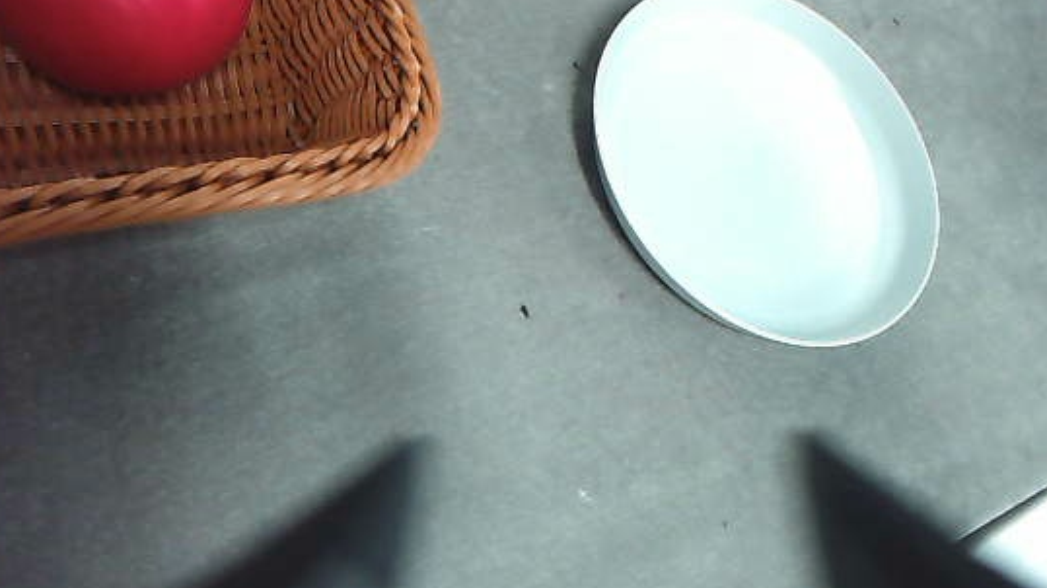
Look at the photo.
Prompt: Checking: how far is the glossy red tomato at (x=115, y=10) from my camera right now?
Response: It's about 24.7cm away.

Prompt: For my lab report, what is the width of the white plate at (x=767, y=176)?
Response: That'd be about 18.7cm.

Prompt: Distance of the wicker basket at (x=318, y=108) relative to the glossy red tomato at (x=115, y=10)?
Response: That's roughly 8.0cm.

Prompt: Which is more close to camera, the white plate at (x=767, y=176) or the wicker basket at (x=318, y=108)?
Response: The wicker basket is closer to the camera.

